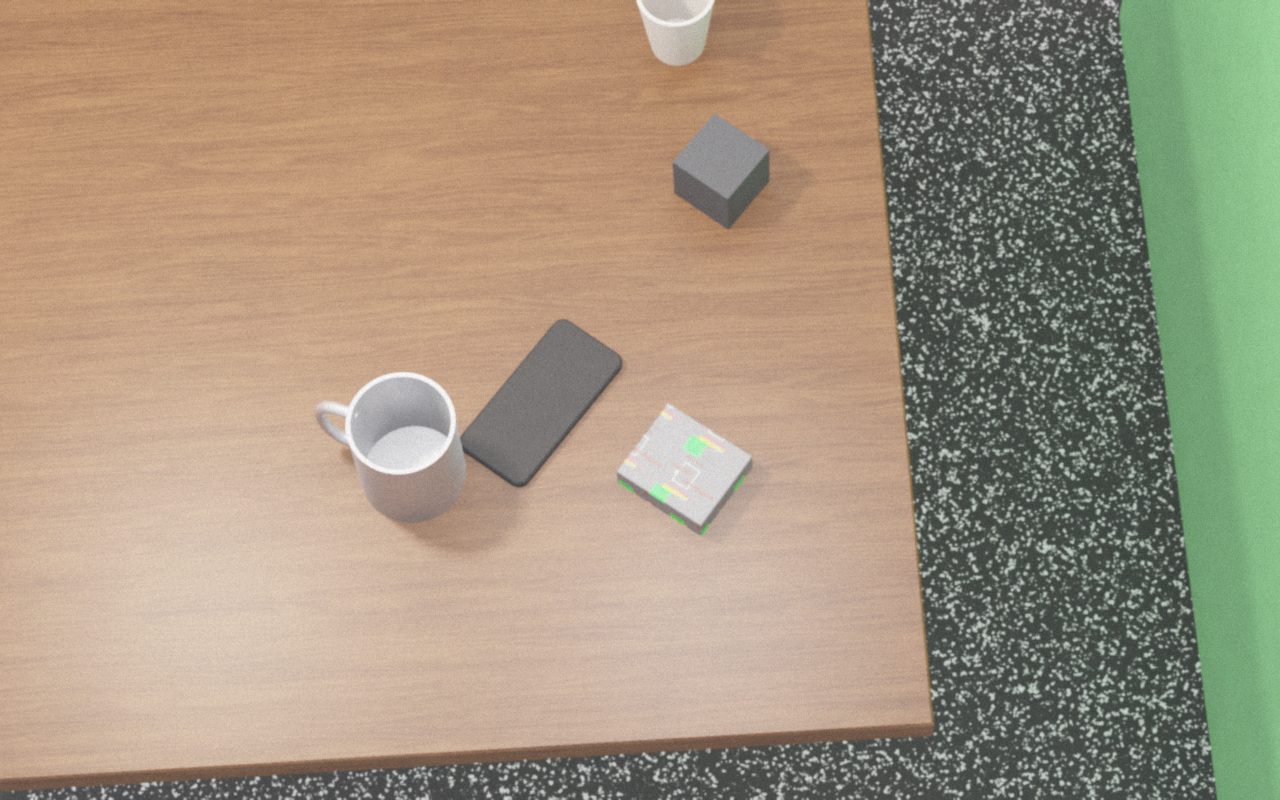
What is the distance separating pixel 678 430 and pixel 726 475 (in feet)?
0.181

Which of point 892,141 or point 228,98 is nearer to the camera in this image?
point 228,98

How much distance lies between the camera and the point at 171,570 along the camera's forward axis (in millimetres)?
2661

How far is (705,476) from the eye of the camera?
8.696 ft

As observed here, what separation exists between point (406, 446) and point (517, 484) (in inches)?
3.87

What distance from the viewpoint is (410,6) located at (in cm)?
286.2

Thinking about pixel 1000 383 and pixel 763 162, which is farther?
pixel 1000 383

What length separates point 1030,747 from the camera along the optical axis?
11.102 feet

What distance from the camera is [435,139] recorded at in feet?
9.216

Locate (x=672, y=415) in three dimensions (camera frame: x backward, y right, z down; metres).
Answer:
(-2.673, 0.026, 0.013)

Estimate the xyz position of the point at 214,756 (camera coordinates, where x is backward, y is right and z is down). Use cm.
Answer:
(-259.8, -33.5, 28.1)

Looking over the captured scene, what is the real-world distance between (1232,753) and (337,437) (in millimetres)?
1056

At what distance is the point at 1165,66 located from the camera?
340.2 cm

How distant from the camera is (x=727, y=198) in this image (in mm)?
2713

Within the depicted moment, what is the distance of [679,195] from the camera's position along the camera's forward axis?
277.6cm

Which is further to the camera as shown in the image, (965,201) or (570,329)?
(965,201)

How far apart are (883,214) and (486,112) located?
35.1 centimetres
